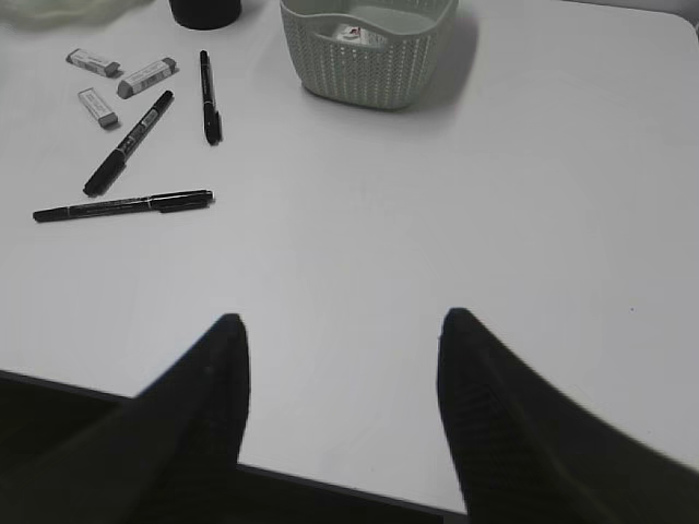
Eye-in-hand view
What's the left-right separation from the fingertips to the black pen at (107, 171)? Roughly is fine.
Left: 8 in.
How far is the basket at (367, 54) from the end of the gripper fingers? Roughly is fine.
15 in.
Would a 30 in advance of the TCP along its approach vector fall short of the black pen at (107, 171)?
No.
